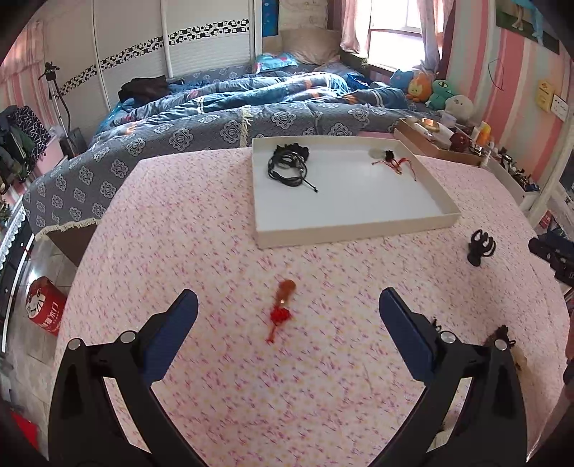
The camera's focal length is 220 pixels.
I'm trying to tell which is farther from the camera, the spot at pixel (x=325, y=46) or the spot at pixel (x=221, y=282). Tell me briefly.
Farther: the spot at pixel (x=325, y=46)
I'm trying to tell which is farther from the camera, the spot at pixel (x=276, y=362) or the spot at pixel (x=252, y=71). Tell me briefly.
Farther: the spot at pixel (x=252, y=71)
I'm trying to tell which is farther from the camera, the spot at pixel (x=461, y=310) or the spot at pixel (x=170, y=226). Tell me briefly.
Farther: the spot at pixel (x=170, y=226)
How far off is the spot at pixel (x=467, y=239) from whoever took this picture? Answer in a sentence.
It's about 288 mm away.
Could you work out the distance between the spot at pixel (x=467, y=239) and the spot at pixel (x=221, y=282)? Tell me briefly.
Estimated: 392 mm.
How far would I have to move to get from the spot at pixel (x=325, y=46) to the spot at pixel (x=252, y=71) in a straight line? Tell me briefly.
Roughly 823 mm.
